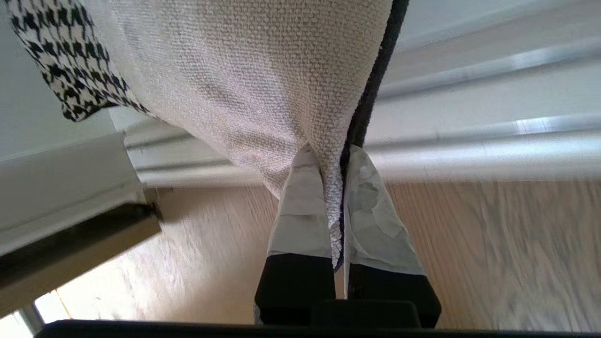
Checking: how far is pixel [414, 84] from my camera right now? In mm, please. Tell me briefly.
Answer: From the lens, pixel [414, 84] is about 217 mm away.
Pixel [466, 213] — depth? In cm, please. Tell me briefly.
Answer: Pixel [466, 213] sits 30.0 cm from the camera.
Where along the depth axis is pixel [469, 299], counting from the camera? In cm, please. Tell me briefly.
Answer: Pixel [469, 299] sits 33.0 cm from the camera.
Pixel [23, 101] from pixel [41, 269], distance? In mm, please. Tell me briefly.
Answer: The real-world distance between pixel [23, 101] and pixel [41, 269] is approximately 292 mm.
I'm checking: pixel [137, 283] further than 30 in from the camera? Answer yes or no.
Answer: yes
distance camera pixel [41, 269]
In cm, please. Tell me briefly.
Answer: From the viewpoint of this photo, pixel [41, 269] is 50.7 cm away.
